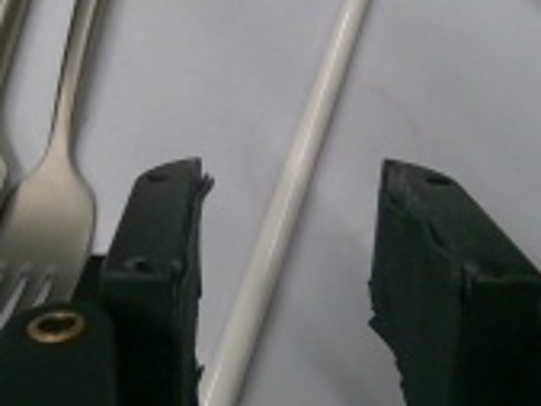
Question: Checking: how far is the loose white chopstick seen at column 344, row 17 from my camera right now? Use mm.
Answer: 166 mm.

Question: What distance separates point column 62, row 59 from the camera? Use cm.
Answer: 16.9 cm.

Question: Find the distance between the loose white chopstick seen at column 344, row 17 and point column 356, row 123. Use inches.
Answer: 1.1 in.

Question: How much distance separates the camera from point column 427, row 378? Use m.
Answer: 0.082 m.

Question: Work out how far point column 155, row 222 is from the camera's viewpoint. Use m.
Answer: 0.083 m.

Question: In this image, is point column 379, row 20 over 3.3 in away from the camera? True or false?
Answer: True.

